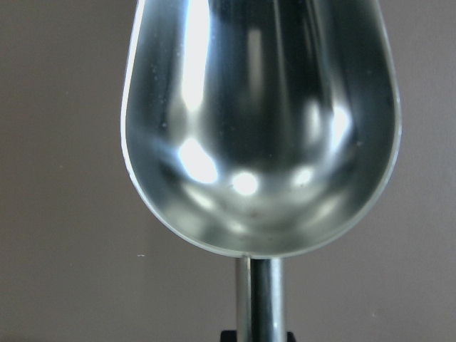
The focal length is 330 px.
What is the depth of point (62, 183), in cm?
26.3
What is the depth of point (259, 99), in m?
0.14
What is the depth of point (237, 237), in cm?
12.2
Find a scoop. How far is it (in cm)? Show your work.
Position in the image: (315, 117)
Endpoints: (128, 171), (391, 171)
Span in pixels = 391 − 128 = 263 px
True span ≈ 11.8 cm
Depth = focal length × true span ÷ span in pixels = 330 × 11.8 ÷ 263 = 14.8 cm
